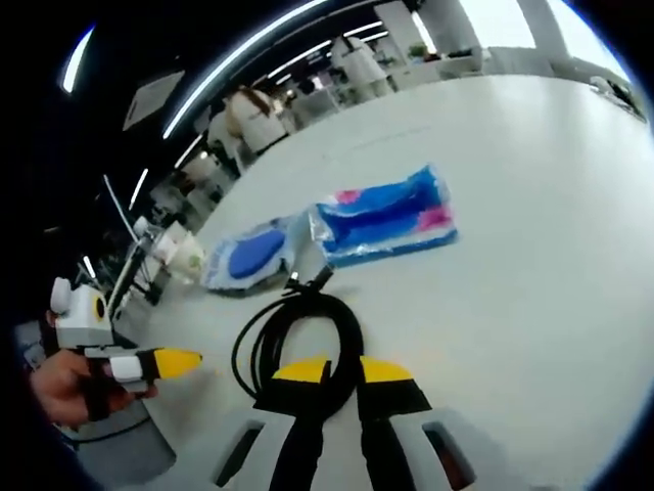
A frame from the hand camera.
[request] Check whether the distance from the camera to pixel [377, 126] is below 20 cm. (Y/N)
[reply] N.
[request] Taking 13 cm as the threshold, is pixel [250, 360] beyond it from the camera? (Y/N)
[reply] Y.
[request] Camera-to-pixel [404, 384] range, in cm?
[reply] 7.2 cm.
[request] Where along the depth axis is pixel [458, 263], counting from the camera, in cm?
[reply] 14.4 cm.
